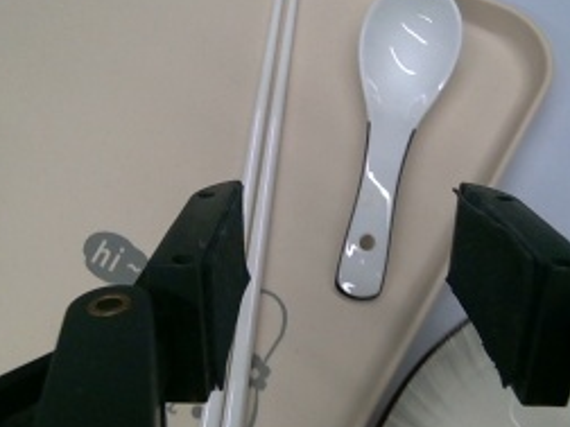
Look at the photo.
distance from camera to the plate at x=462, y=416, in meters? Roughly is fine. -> 0.16
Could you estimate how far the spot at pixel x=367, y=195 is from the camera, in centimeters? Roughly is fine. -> 19
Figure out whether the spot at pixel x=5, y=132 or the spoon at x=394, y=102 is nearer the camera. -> spoon at x=394, y=102
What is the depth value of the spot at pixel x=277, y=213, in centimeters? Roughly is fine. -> 20
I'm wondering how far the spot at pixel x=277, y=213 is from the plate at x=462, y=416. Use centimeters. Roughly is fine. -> 10
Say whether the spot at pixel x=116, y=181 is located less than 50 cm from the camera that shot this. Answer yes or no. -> Yes
